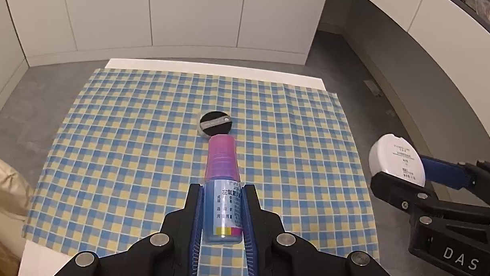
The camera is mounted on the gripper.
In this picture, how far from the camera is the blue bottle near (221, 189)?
4.5 inches
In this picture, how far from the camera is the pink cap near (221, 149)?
5.2 inches
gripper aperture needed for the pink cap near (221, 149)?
0.6 inches
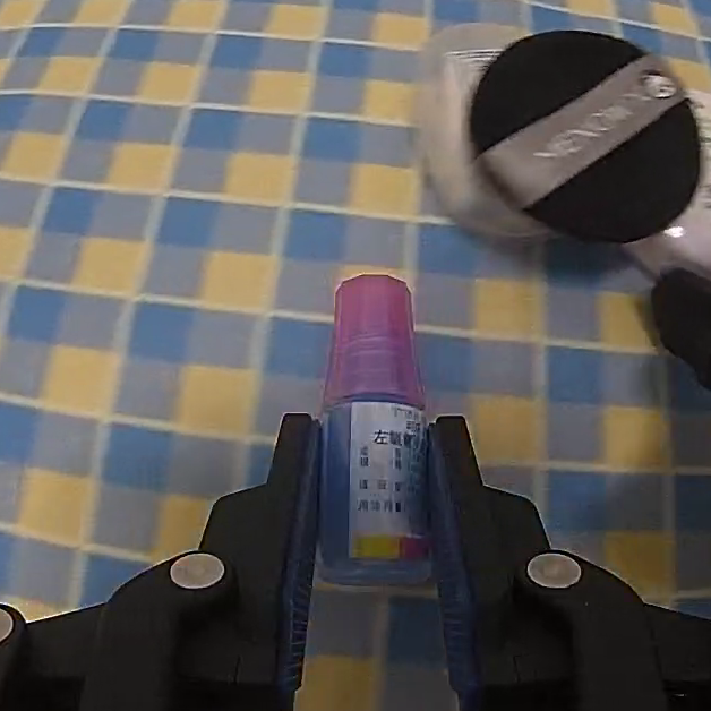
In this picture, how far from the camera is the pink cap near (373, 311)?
5.2 inches
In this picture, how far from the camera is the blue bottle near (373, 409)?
4.5 inches
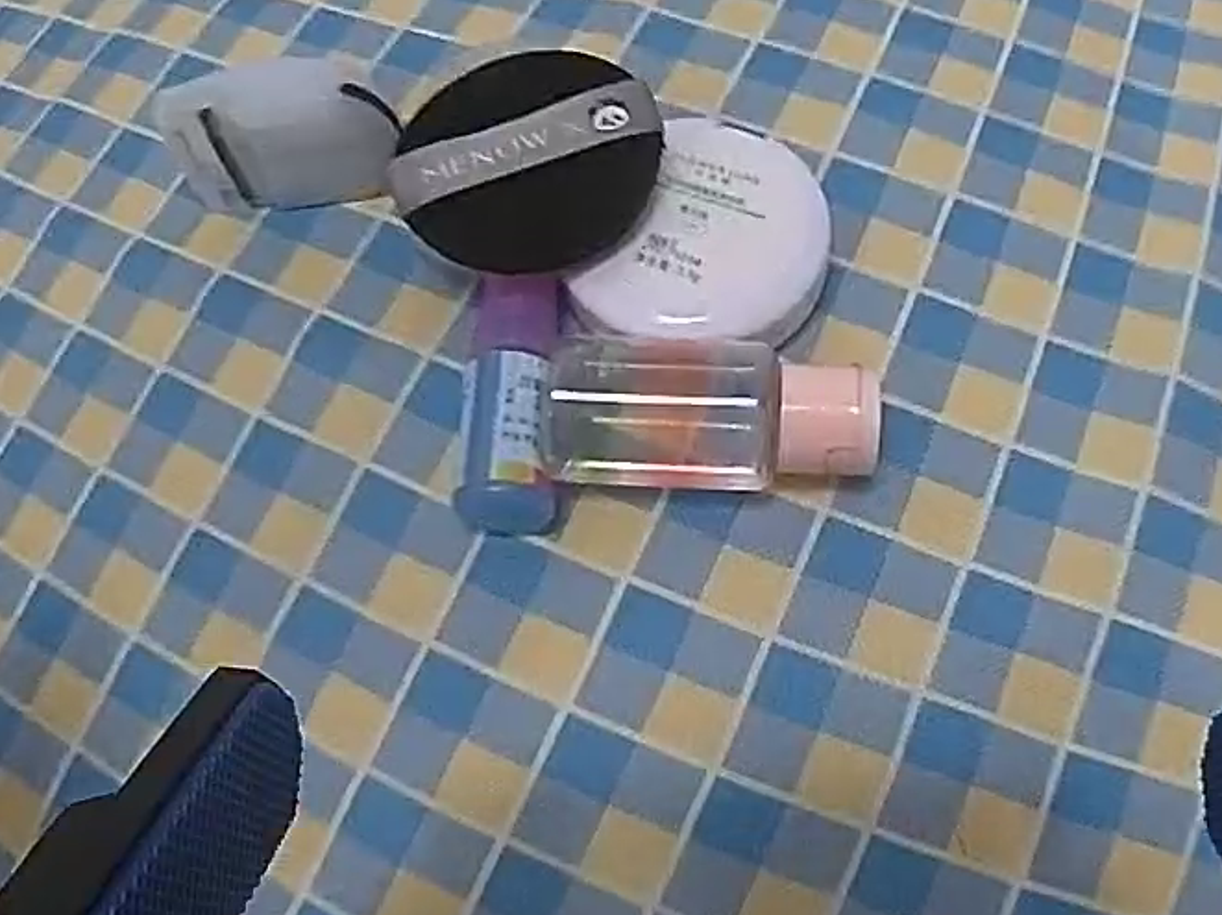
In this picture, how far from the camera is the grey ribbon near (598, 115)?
8.8 inches
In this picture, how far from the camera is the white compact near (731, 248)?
8.9 inches
